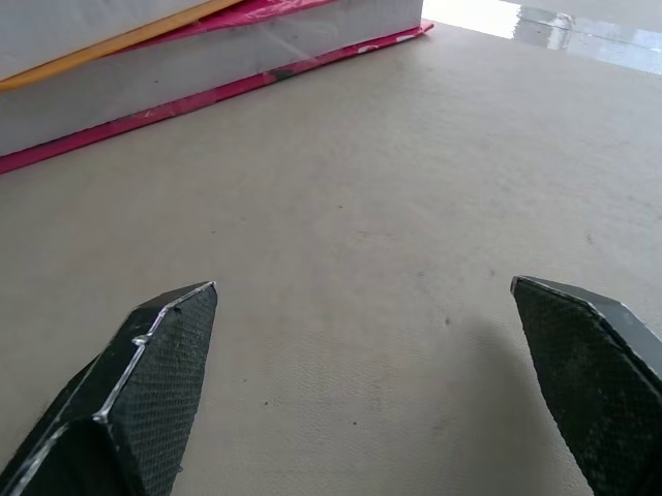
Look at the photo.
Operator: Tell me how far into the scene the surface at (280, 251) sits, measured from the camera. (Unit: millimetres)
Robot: About 130 mm
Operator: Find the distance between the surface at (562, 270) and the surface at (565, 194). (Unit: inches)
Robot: About 1.5 in
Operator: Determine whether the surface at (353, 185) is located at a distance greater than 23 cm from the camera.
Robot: No
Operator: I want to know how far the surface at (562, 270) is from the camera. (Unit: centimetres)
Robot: About 11.9 cm
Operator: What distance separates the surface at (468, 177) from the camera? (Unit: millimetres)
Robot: About 152 mm
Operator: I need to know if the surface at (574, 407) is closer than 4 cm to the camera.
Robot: No
